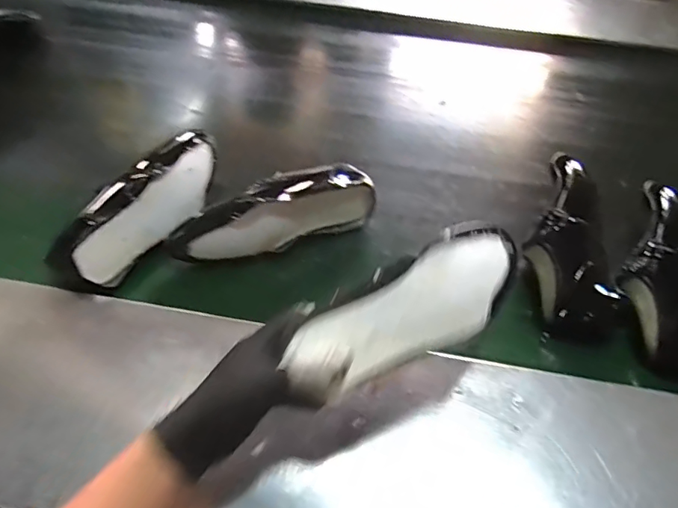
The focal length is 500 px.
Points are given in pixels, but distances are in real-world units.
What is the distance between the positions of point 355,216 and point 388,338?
29.1 cm

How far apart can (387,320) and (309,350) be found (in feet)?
0.248

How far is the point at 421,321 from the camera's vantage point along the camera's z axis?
0.432 metres

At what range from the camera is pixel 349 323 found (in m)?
0.425

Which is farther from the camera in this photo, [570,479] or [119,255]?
[119,255]

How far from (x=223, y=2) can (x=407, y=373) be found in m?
1.233

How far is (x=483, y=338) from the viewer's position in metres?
0.595

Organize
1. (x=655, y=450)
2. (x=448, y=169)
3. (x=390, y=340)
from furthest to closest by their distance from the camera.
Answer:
(x=448, y=169)
(x=655, y=450)
(x=390, y=340)

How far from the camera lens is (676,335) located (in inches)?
20.91

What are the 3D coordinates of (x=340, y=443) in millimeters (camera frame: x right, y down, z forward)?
(2, 184, 493)

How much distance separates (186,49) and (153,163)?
2.262ft

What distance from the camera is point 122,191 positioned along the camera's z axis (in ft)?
2.165

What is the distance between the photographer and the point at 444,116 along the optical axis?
0.864 m

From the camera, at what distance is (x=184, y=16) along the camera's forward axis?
1.397m

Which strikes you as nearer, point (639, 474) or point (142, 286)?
point (639, 474)

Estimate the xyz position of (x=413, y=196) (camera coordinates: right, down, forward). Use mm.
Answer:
(111, -86, 737)

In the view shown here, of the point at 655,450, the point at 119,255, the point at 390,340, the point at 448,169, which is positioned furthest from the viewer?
the point at 448,169

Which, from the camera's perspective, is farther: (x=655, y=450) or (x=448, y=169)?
(x=448, y=169)

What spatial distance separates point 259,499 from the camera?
46.3 cm

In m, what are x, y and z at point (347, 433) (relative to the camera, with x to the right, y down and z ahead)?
(0.010, 0.176, 0.495)

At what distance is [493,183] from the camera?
75.7 cm

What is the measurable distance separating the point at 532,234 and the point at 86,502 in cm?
54.5

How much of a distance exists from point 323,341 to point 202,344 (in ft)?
0.723
